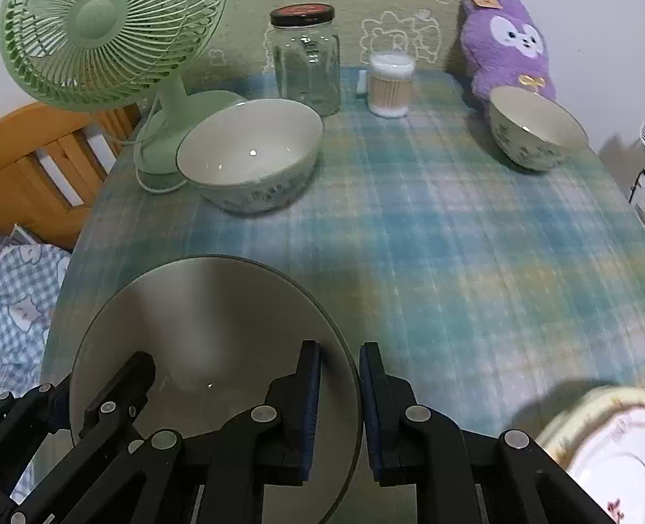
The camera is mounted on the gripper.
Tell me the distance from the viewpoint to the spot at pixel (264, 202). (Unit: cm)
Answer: 24.7 centimeters
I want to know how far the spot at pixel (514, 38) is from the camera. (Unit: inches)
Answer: 11.3 inches
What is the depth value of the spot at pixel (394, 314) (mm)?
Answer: 230 millimeters
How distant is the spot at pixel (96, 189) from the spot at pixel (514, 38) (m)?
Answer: 0.781 meters
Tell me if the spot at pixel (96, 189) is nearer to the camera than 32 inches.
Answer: yes
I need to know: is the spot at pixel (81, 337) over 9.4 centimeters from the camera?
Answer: yes
